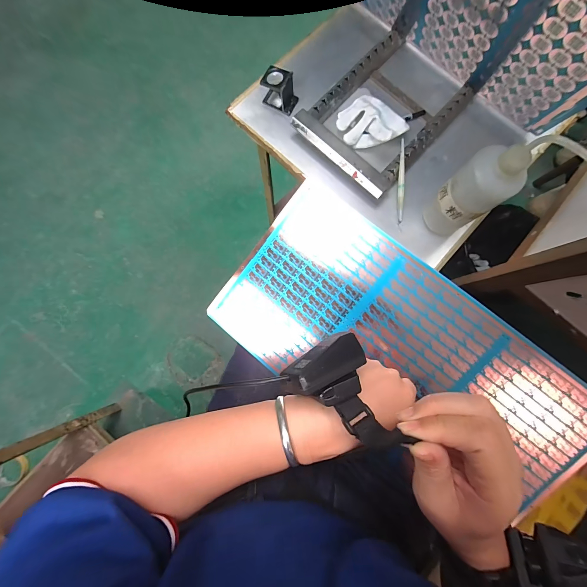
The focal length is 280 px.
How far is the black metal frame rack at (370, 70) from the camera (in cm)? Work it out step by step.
Opposite edges: (408, 28), (305, 139)
Physical size: about 26.9 cm
Size in the image = sqrt((408 - 305)^2 + (139 - 28)^2) = 151 px
Distance from the camera = focal length * physical size / size in the image = 280 * 26.9 / 151 = 49.9 cm
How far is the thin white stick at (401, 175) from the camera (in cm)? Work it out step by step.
Opposite edges: (403, 137), (399, 224)
Physical size: about 14.6 cm
Size in the image = sqrt((403 - 399)^2 + (224 - 137)^2) = 87 px
Distance from the camera = focal length * physical size / size in the image = 280 * 14.6 / 87 = 47.0 cm
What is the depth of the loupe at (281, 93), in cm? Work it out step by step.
Opposite edges: (279, 67), (279, 111)
Physical size: about 7.6 cm
Size in the image = 111 - 67 = 44 px
Distance from the camera = focal length * physical size / size in the image = 280 * 7.6 / 44 = 48.4 cm
